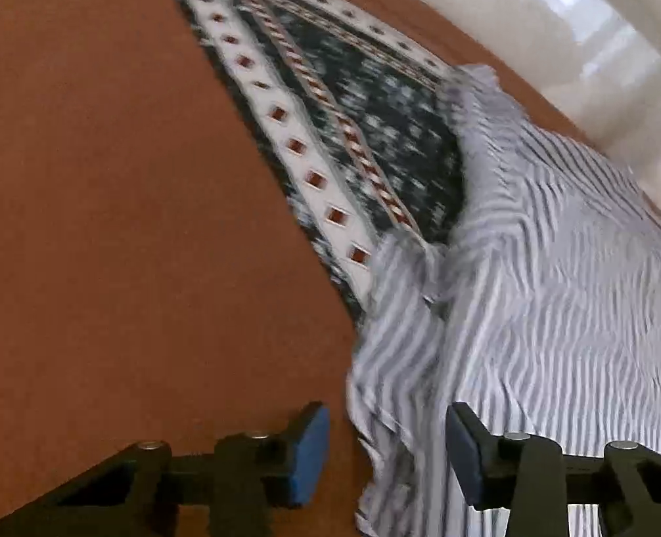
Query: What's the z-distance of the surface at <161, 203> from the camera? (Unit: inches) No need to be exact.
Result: 7
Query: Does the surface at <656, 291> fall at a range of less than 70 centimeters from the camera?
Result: Yes
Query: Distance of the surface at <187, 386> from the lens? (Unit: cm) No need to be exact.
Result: 15
